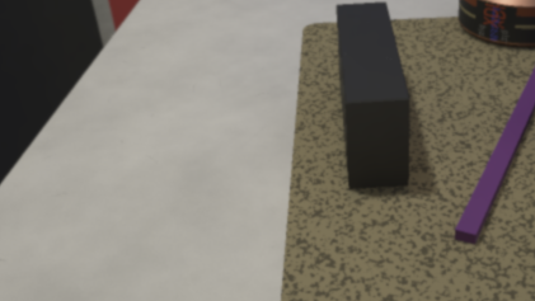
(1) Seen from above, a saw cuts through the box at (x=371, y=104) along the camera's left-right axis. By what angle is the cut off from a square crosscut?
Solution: 6 deg
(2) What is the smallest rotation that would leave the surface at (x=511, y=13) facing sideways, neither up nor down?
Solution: 0 deg
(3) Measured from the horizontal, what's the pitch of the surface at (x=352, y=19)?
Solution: 0 deg
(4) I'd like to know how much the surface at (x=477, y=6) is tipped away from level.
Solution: 90 deg
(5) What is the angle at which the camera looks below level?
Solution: 34 deg
